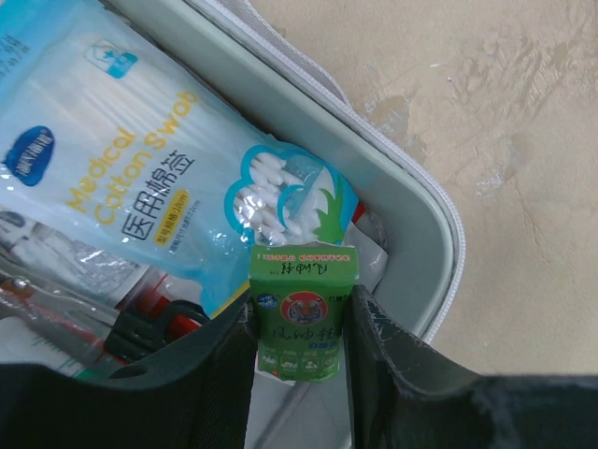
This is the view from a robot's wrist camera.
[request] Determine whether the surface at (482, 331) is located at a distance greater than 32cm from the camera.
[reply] No.
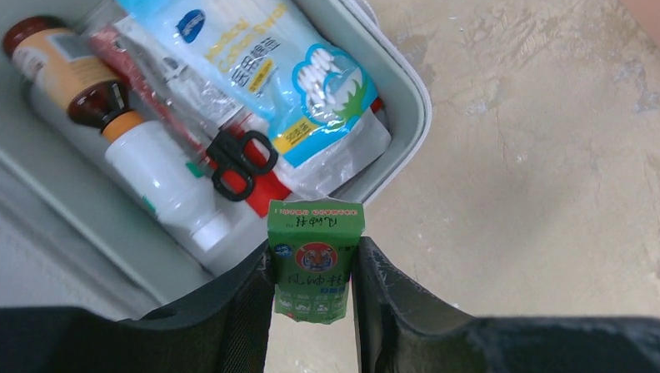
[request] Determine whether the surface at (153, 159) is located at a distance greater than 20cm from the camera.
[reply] Yes.
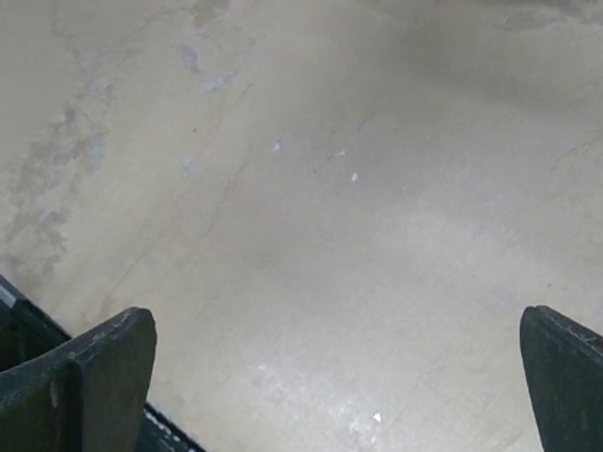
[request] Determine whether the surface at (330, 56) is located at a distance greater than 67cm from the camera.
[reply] No.
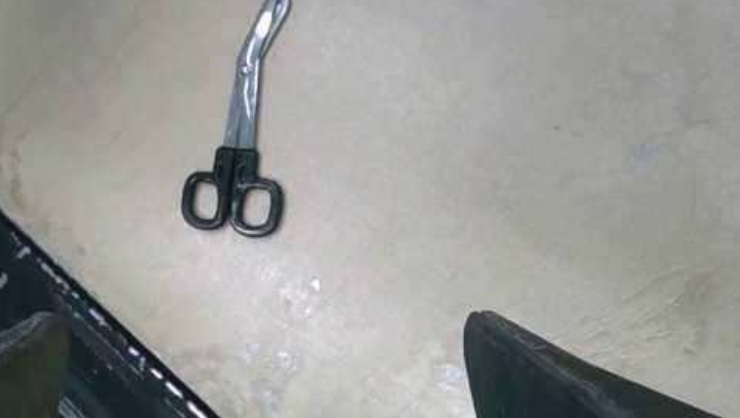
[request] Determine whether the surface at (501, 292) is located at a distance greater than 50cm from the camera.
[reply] No.
